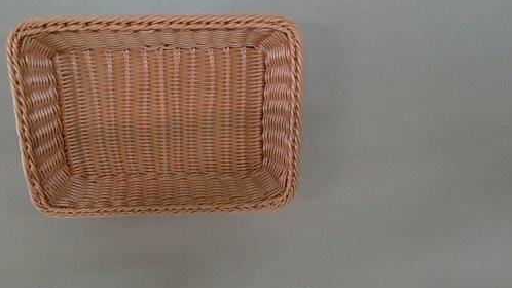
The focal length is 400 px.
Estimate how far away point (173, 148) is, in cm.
55.3
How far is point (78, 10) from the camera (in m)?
0.500
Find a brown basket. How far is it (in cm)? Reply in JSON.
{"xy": [149, 114], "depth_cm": 53.8}
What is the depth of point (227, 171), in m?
0.567
